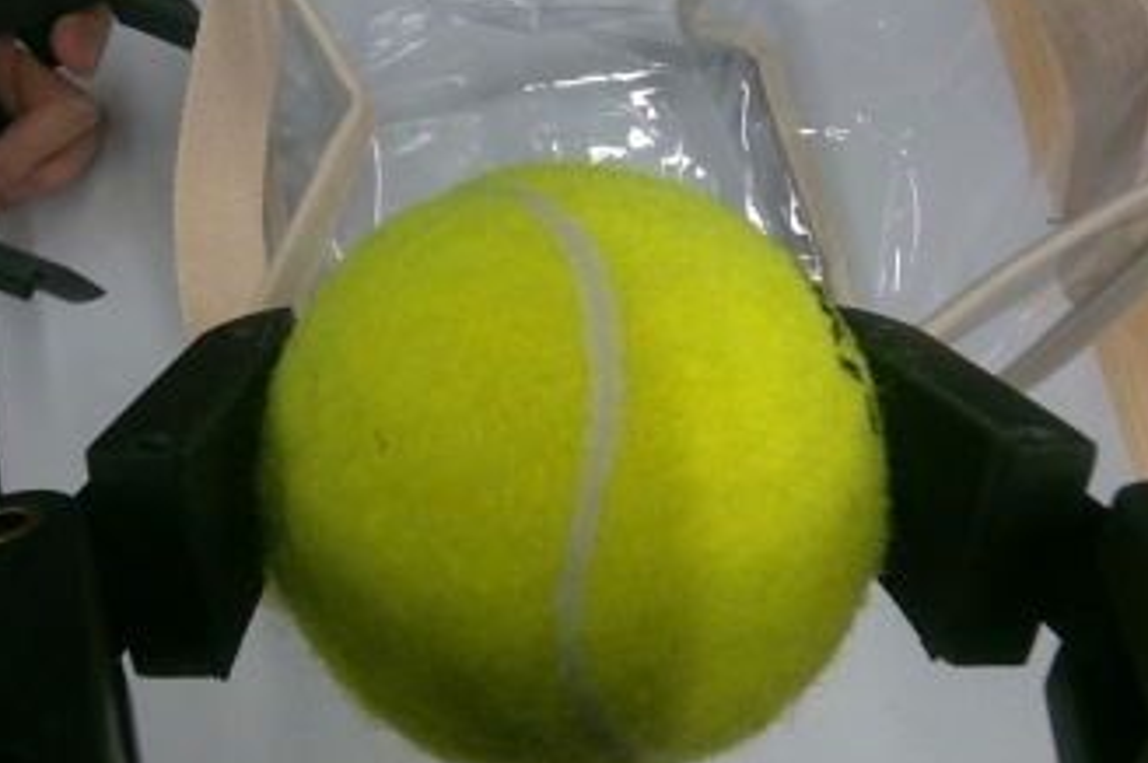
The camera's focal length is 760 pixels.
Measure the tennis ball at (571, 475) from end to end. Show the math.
Actual size ≈ 6.5 cm
Edges: (350, 254), (793, 697)
Apparent size = √((793 - 350)² + (697 - 254)²) = 626 px
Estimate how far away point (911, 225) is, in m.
0.36
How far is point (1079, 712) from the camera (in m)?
0.07
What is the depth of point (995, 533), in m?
0.07
